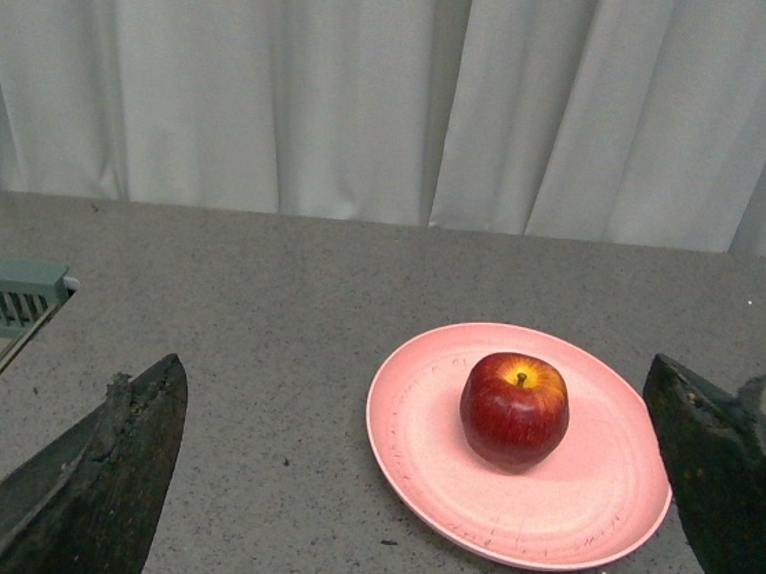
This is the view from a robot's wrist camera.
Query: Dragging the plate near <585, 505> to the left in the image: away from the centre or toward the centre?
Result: toward the centre
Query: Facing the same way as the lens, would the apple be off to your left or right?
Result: right
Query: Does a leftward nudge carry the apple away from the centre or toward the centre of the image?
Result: toward the centre
